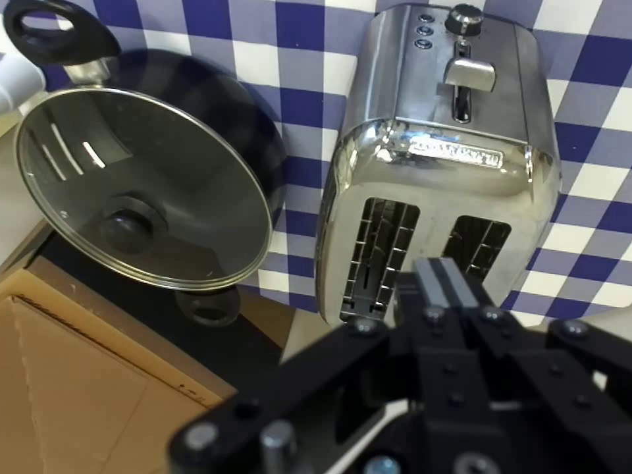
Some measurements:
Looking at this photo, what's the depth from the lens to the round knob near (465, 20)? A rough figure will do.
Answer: 34 centimetres
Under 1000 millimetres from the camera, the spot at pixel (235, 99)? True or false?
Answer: true
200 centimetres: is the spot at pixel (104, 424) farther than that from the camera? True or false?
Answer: false
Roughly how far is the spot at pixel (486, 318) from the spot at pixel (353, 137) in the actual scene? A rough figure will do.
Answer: 20 centimetres
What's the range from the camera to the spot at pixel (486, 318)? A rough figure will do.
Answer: 13 centimetres
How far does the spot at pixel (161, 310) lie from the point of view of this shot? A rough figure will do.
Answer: 94 centimetres
